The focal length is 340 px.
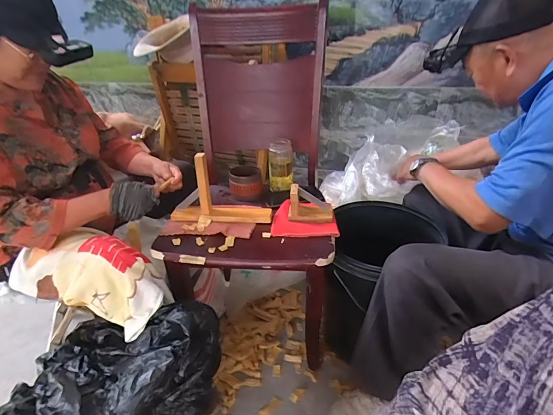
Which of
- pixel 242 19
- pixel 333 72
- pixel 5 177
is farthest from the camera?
pixel 333 72

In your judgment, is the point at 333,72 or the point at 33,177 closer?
the point at 33,177

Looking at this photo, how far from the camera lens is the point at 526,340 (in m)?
0.228

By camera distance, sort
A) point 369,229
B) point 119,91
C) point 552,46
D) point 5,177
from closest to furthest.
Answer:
1. point 552,46
2. point 5,177
3. point 369,229
4. point 119,91

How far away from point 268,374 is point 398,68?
1252mm

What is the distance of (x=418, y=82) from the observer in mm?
1410

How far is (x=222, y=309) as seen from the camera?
3.818 feet

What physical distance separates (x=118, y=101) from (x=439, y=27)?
160.8 centimetres

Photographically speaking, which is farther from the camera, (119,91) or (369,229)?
(119,91)

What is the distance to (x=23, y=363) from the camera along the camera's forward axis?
1058 millimetres

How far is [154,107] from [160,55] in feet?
1.184

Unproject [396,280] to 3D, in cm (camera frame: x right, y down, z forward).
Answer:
(23.5, 14.3, 67.5)

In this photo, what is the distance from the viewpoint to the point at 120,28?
172.3cm

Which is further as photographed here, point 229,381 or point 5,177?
point 229,381

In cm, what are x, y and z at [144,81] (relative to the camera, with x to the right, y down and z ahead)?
(-71.2, -67.9, 185.5)

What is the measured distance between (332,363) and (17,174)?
0.943 meters

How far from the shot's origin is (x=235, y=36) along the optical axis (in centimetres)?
99.5

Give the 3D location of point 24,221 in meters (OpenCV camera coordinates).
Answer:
(-0.533, 0.030, 0.728)

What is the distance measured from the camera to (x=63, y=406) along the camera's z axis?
58.4 cm

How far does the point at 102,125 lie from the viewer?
1060 millimetres

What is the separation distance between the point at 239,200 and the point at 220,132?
221 mm

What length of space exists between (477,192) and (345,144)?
0.974 m

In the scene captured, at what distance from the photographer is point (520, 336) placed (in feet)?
0.764
